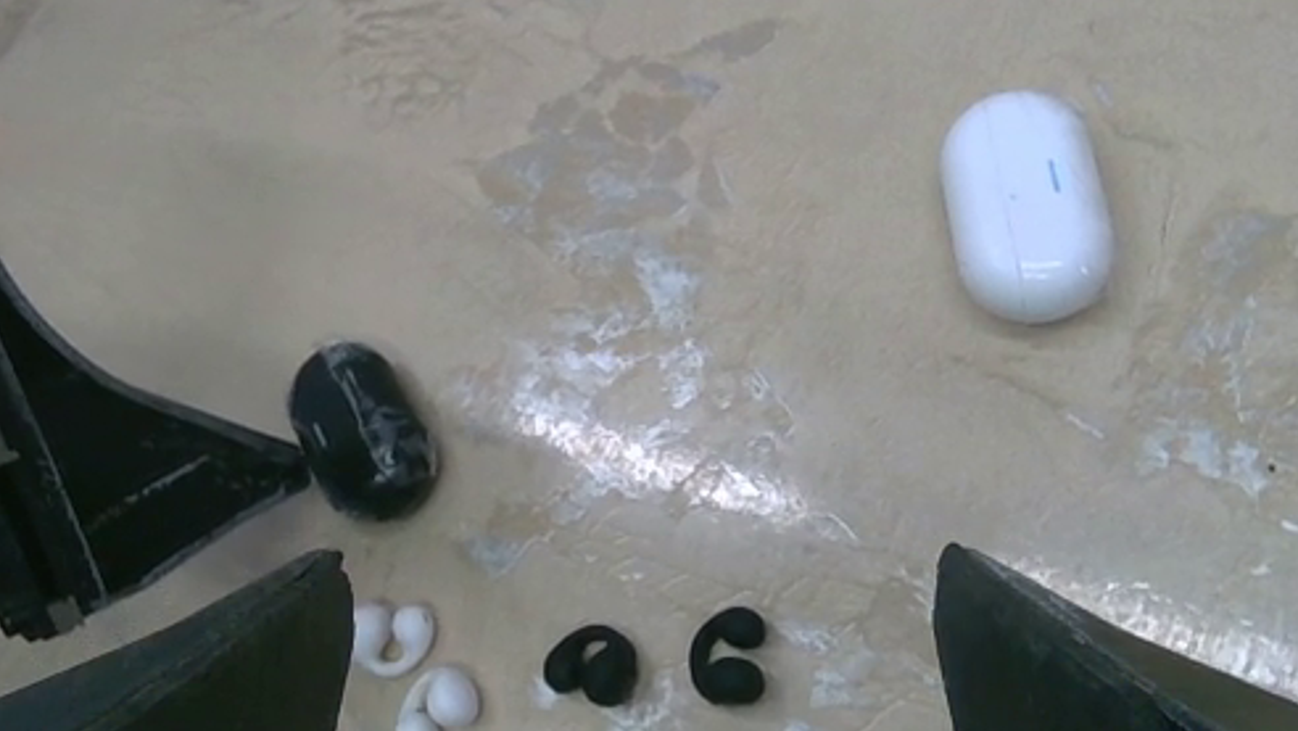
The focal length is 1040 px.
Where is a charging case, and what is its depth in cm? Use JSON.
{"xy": [1024, 204], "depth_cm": 27.0}
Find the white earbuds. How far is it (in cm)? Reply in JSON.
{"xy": [391, 639], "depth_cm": 32.4}
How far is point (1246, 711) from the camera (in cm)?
8.6
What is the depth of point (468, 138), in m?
0.38
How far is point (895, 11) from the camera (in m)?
0.33
